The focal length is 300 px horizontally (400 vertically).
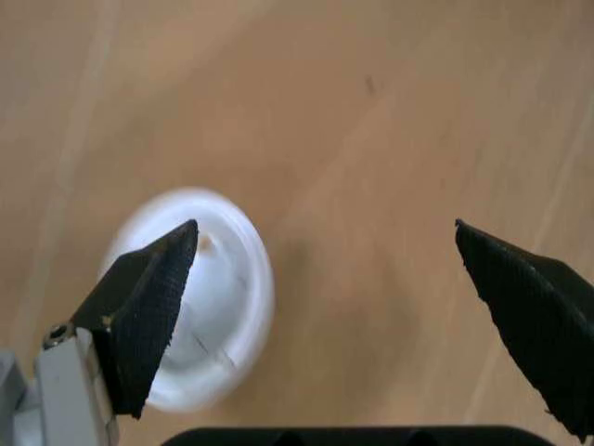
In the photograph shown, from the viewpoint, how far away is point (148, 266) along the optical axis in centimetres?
8.6

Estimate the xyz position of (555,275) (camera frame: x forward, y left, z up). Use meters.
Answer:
(0.081, -0.072, -0.010)

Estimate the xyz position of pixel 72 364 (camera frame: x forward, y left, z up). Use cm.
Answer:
(6.2, 4.6, -2.2)

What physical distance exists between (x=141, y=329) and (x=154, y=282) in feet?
0.035

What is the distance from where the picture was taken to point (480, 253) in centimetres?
10.4

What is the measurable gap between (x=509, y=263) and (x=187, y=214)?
0.171 meters

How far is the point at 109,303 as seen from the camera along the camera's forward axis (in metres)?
0.075

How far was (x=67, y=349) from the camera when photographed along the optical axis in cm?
6.3

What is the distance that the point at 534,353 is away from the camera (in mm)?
84

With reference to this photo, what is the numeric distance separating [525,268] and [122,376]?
11.0 centimetres

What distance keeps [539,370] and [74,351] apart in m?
0.117

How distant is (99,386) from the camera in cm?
6.6

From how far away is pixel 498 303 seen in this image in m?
0.096

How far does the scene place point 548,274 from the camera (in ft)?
0.266

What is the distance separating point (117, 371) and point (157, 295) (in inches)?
0.80

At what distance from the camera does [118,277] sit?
3.27 inches

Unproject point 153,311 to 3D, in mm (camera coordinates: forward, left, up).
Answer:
(86, 40, -18)
